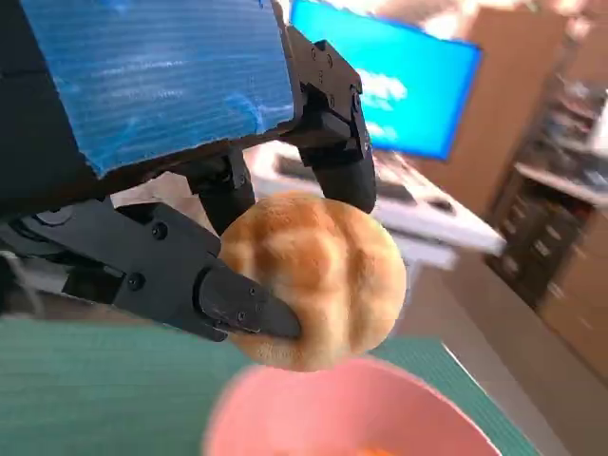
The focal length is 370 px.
What's the length of the vector from the point at (163, 380) to the point at (510, 245)? Give it in metres. 2.97m.
What depth does the camera see the point at (120, 423) at? Give it in metres. 0.29m.
Which is closer to the camera if you compare the point at (163, 380) and the point at (126, 422)? The point at (126, 422).
Depth to the point at (548, 395), please. Give it in metres. 1.69m.
How far would I have to move to get from the point at (126, 422) to the point at (548, 395) in a straight line? Give it in metres. 1.98m.
Could you estimate how far the point at (537, 73) is from the camera? Give it in metres. 2.83m.
The point at (510, 245) — depth? Give it in metres. 2.79m.
